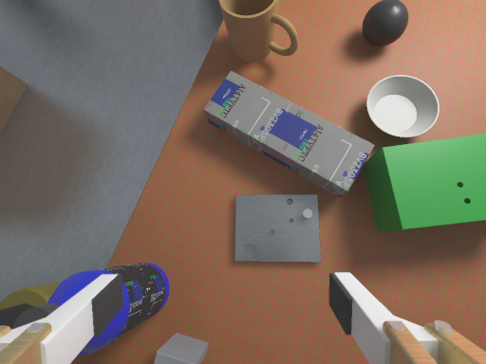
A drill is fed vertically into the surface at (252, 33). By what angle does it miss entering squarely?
86 deg
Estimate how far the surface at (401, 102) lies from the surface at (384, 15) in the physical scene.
11.3 centimeters
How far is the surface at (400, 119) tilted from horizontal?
0 deg
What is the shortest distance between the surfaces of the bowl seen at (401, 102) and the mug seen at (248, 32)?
11.1 centimeters
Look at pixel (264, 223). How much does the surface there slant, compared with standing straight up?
90 deg
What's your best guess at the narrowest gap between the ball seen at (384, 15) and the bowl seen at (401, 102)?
5.2 centimeters
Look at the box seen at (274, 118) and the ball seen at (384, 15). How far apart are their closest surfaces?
14.4 centimeters
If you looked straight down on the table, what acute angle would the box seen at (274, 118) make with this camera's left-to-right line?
33 deg
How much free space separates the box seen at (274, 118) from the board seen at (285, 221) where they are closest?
1.2 centimeters
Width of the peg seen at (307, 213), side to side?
1.2 centimeters
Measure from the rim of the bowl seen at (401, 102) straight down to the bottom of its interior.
2.1 centimeters
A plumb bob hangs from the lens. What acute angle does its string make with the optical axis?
14 deg
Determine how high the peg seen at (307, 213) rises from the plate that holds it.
0.9 centimeters
